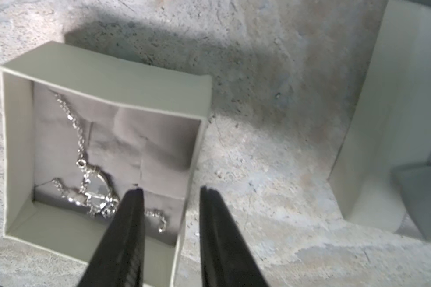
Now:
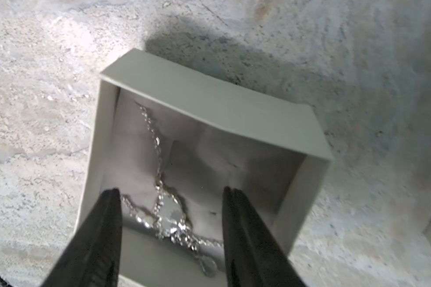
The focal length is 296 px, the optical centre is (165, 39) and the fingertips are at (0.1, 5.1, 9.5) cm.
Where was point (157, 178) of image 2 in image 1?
[80, 158]
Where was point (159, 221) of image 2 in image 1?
[89, 199]
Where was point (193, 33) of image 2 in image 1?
[104, 21]
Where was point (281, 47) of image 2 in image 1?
[183, 25]
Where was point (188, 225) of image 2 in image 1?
[115, 198]
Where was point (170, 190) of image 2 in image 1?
[94, 168]
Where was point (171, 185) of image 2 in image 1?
[94, 164]
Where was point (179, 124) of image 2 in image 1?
[93, 106]
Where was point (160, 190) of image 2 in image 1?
[84, 169]
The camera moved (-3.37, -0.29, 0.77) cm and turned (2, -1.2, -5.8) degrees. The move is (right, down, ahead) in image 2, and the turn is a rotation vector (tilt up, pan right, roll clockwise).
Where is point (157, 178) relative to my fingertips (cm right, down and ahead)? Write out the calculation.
Same point in image 1: (80, 158)
Lens distortion: small
With the camera's turn undone = (80, 158) rotated by (-2, 1.2, 5.8) degrees = (73, 160)
Parallax in x = 73 - 157 = -84 px
Pixels from centre = 73 - 165 = -92 px
Depth = (focal length × move right - pixels from centre × move ahead) / parallax = (296 × (-3.37) - (-92) × 0.77) / (-84) = (-997.52 - (-70.84)) / (-84) = -926.68 / (-84) = 11.0 cm
Right of the camera ≈ -0.3 cm
Down from the camera ≈ 4.9 cm
From the fingertips = (right, down, depth) - fingertips = (-0.3, 4.9, 11.0) - (0.1, 5.1, 9.5) = (-0.4, -0.2, 1.5) cm
Would the fingertips close on that exact spot? maybe
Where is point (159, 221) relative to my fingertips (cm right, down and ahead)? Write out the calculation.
Same point in image 1: (89, 199)
Lens distortion: small
With the camera's turn undone = (89, 199) rotated by (-2, 1.2, 5.8) degrees = (78, 203)
Parallax in x = 78 - 159 = -81 px
Pixels from centre = 78 - 165 = -87 px
Depth = (focal length × move right - pixels from centre × move ahead) / parallax = (296 × (-3.37) - (-87) × 0.77) / (-81) = (-997.52 - (-66.99)) / (-81) = -930.53 / (-81) = 11.5 cm
Right of the camera ≈ -0.2 cm
Down from the camera ≈ 6.6 cm
From the fingertips = (right, down, depth) - fingertips = (-0.2, 6.6, 11.5) - (0.1, 5.1, 9.5) = (-0.3, 1.5, 2.0) cm
Would the fingertips close on that exact spot? no
